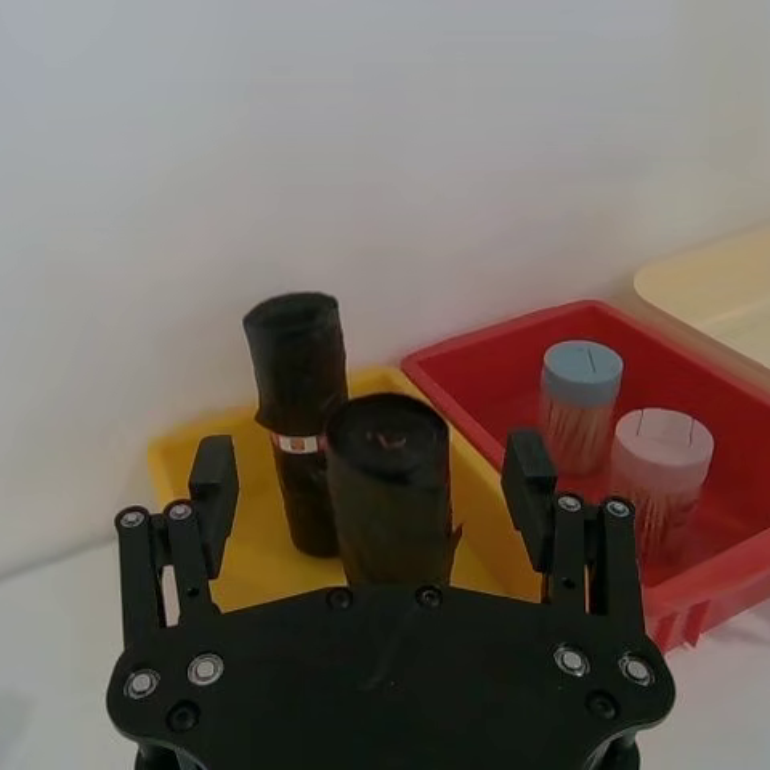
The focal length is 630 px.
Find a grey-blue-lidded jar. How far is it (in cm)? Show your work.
Position in the image: (583, 372)
Edge pixels: (569, 473), (586, 341)
Size in the image = sqrt((586 - 569)^2 + (473 - 341)^2) = 133 px
True size: about 9.0 cm
Distance = focal length * true size / size in the image = 630 * 9.0 / 133 = 42.6 cm
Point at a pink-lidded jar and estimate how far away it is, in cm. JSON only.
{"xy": [661, 445], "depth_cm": 33.4}
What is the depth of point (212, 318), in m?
0.376
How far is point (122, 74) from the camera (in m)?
0.296
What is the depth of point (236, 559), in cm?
39.1
